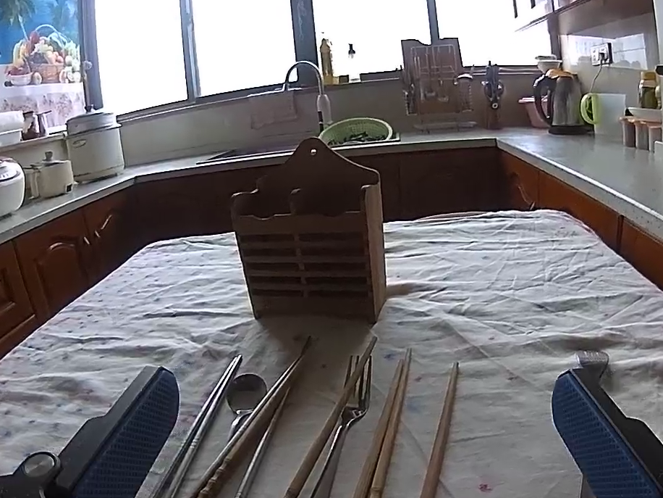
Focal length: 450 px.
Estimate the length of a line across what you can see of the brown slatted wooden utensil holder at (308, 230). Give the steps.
True size ≈ 18.9 cm
Opposite edges: (305, 140), (310, 313)
Size in the image = sqrt((310 - 305)^2 + (313 - 140)^2) = 173 px
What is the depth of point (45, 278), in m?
1.113
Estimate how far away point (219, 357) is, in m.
0.404
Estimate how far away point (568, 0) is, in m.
1.234
